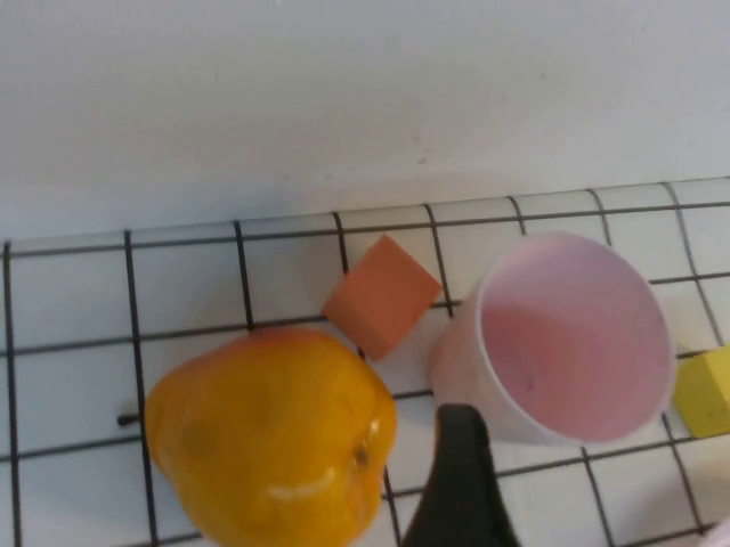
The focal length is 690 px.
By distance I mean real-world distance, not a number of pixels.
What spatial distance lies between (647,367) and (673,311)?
121 millimetres

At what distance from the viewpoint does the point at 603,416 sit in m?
0.286

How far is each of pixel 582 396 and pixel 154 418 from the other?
183mm

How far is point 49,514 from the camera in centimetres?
28.8

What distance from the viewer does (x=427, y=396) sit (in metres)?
0.338

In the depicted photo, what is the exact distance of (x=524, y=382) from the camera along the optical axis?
0.345m

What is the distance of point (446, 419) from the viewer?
0.106 metres

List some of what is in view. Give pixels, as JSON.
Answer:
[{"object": "orange block", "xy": [382, 294]}]

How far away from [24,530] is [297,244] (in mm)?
172

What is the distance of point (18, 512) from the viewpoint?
0.284 m

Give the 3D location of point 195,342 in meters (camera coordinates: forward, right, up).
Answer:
(0.325, -0.080, -0.029)

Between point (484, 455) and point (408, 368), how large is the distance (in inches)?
9.79

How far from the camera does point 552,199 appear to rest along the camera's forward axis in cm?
39.0

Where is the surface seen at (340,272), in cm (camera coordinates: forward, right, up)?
(35.2, -1.4, 0.4)

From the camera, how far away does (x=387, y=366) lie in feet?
1.120
